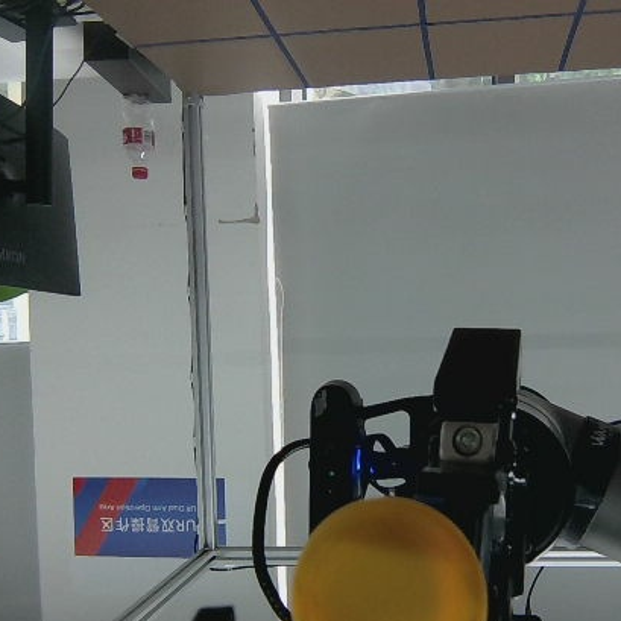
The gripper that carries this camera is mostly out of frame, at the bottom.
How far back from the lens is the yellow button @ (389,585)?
160 mm from the camera.
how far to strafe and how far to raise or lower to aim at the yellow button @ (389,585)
Move 13 mm left and 8 mm up.
